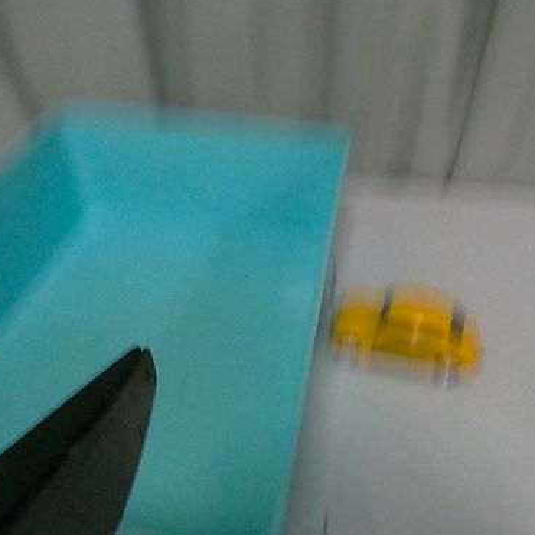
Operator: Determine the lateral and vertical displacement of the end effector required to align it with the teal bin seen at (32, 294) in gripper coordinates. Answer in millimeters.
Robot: left 233, then down 193
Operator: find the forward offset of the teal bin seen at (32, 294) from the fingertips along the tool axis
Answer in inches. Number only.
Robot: 11.0
